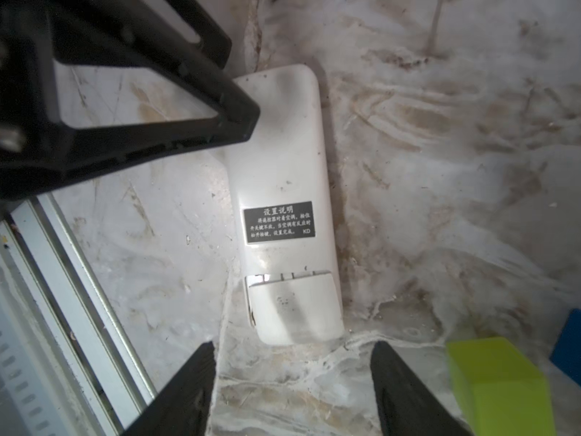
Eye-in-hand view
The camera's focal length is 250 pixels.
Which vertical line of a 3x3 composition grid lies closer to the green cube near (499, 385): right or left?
Right.
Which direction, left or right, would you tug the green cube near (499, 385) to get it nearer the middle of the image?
Left.
